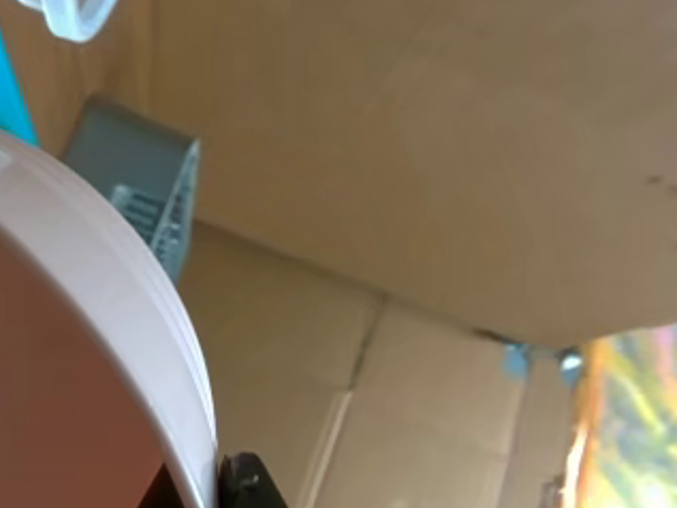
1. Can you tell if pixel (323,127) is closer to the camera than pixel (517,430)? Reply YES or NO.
YES
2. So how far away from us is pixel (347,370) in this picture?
1201 mm
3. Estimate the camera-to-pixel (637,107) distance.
663 mm
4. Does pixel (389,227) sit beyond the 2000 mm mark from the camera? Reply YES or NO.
NO
